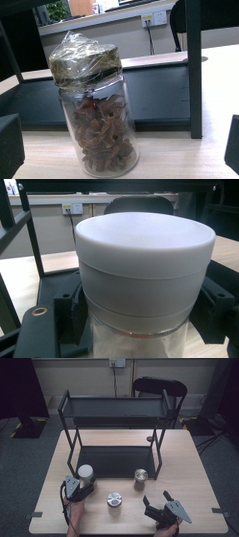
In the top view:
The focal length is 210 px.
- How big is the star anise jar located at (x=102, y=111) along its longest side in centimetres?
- approximately 14.2 cm
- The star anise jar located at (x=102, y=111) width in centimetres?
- approximately 6.0 cm
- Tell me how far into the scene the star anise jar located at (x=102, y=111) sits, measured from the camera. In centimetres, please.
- approximately 18.5 cm
